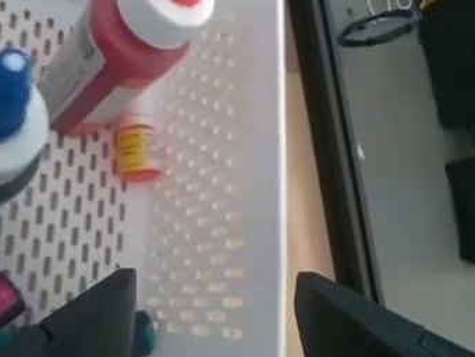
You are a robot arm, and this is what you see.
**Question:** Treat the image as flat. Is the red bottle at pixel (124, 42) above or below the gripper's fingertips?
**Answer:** above

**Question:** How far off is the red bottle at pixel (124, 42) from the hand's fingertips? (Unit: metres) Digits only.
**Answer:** 0.084

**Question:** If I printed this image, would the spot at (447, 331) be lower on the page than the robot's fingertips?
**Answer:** yes

